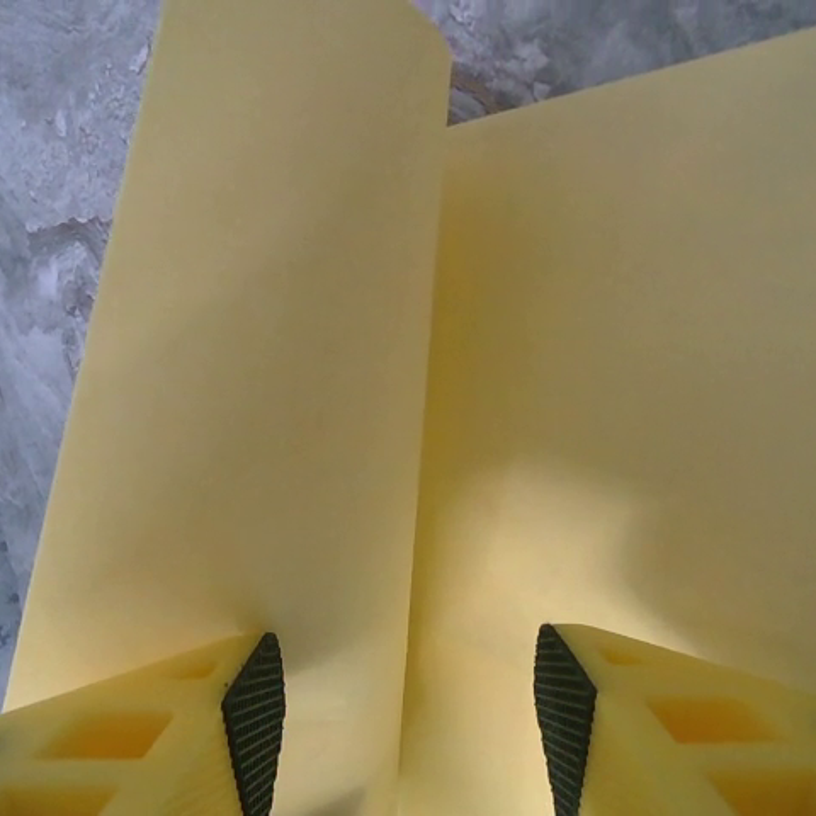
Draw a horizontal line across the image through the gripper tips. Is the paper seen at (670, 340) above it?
yes
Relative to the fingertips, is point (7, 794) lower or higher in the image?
lower
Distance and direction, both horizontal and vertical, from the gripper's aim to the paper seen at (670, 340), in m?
right 0.035 m and up 0.043 m
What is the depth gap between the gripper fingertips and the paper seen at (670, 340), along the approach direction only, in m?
roughly 0.014 m
